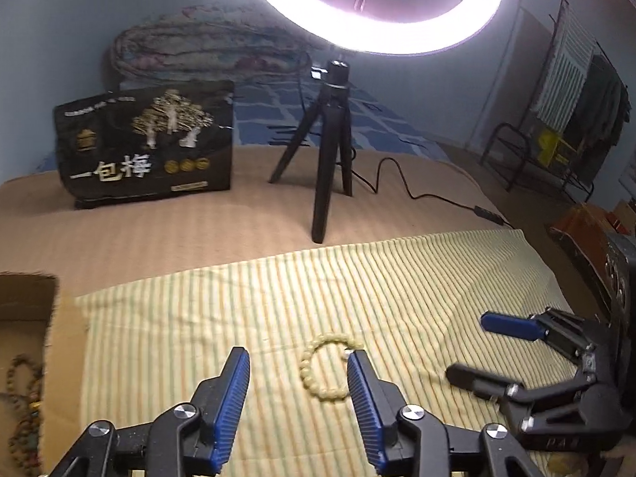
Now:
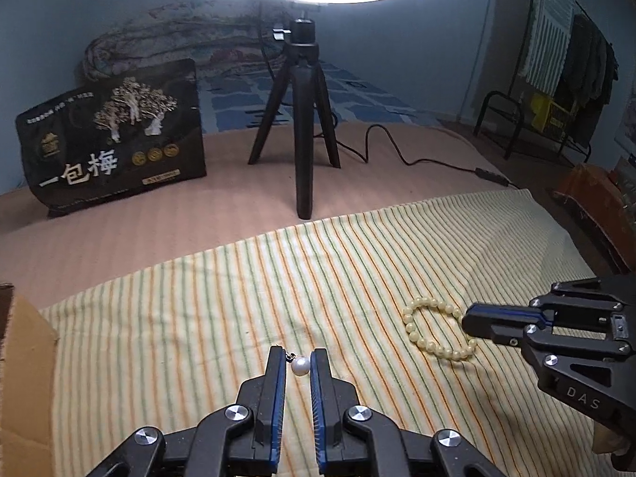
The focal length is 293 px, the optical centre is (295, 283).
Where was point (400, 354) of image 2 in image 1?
[389, 369]
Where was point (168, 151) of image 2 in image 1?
[199, 164]
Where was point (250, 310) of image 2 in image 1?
[269, 320]
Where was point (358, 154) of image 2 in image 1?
[369, 184]
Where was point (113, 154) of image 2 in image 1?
[146, 159]
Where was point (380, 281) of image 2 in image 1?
[378, 305]
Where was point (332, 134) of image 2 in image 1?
[349, 165]
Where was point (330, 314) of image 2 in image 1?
[335, 330]
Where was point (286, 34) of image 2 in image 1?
[322, 74]
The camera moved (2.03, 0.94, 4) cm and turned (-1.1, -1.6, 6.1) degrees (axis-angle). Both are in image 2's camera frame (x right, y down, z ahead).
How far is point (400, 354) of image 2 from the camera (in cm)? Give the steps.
In image 1: (389, 369)
Lens distortion: too large to triangulate
Depth by eye ≈ 19.2 cm
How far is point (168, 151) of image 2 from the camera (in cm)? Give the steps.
In image 1: (199, 164)
Lens distortion: too large to triangulate
Depth by eye ≈ 27.9 cm
